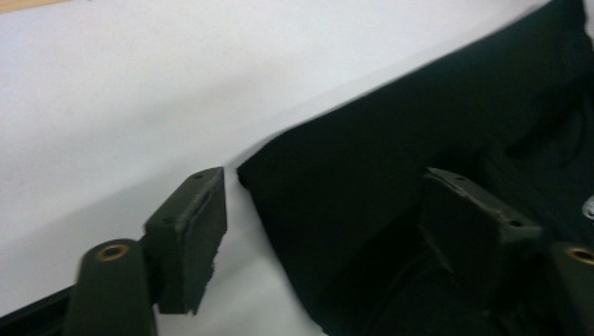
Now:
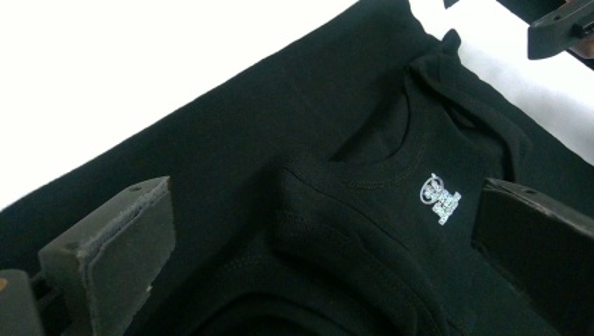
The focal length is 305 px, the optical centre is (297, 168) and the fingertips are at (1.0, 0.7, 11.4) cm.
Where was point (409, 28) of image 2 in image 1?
[577, 47]
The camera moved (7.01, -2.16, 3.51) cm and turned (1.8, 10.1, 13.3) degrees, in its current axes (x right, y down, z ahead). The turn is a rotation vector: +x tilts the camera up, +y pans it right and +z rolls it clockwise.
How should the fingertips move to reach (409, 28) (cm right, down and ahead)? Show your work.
In image 1: (577, 47)
Lens distortion: small
With the camera's turn undone = (577, 47) rotated by (-1.8, -10.1, -13.3) degrees = (461, 24)
Disparity in x = 461 - 409 = 52 px
Pixels from centre = 461 - 297 = 164 px
Depth = (focal length * move right - pixels from centre * move ahead) / disparity = (305 * 7.01 - 164 * 3.51) / 52 = (2138.05 - 575.64) / 52 = 1562.41 / 52 = 30.0 cm
Right of the camera ≈ 11.2 cm
Down from the camera ≈ -13.9 cm
From the fingertips = (right, down, depth) - fingertips = (11.2, -13.9, 30.0) - (1.0, 0.7, 11.4) = (10.2, -14.6, 18.6) cm
Would closing now pinch that exact spot? no
